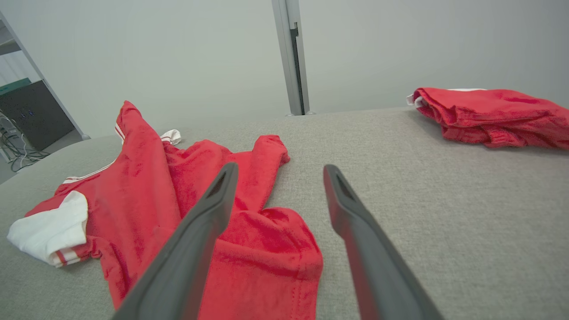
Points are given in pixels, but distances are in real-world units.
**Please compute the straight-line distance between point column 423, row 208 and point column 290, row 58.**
The distance from point column 423, row 208 to point column 290, row 58 is 57.3 cm.

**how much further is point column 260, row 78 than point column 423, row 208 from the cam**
Point column 260, row 78 sits deeper in the scene than point column 423, row 208, by 49.6 cm.

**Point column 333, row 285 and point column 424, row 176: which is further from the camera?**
Between point column 333, row 285 and point column 424, row 176, the more distant from the lens is point column 424, row 176.

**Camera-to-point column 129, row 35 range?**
The camera is separated from point column 129, row 35 by 68.9 cm.

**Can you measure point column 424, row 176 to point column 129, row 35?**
As the crow flies, point column 424, row 176 to point column 129, row 35 is 89.6 cm.

